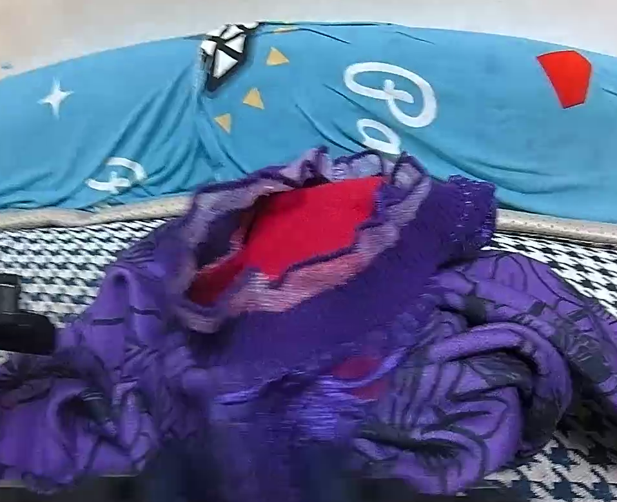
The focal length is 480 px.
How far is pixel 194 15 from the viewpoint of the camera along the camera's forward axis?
504 millimetres

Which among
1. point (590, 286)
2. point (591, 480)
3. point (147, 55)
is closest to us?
point (591, 480)

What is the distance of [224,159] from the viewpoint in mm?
449

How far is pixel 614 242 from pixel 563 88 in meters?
0.14

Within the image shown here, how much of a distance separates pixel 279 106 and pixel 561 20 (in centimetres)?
33.0

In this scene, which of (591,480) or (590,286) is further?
(590,286)

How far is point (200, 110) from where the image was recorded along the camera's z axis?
1.450ft

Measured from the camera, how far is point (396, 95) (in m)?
0.41

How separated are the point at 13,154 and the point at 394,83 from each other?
16.92 inches

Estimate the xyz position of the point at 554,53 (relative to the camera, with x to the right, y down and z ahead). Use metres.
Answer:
(0.237, -0.196, 0.390)

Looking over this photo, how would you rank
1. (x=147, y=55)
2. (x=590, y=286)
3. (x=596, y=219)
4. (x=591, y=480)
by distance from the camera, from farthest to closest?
1. (x=147, y=55)
2. (x=596, y=219)
3. (x=590, y=286)
4. (x=591, y=480)

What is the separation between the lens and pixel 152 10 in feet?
1.66

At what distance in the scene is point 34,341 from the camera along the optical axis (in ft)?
0.54

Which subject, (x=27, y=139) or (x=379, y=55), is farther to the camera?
(x=27, y=139)

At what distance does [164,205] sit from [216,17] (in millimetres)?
234

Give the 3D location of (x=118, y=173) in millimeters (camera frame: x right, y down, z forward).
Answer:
(-194, -86, 473)

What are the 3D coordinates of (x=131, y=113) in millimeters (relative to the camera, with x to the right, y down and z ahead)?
(-174, -146, 455)

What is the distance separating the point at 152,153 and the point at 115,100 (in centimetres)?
7.3

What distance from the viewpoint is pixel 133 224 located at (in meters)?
0.45

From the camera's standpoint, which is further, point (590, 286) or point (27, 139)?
point (27, 139)

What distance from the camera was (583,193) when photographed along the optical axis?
1.310 feet

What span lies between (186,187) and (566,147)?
1.211 ft

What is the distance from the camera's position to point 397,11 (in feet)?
1.54
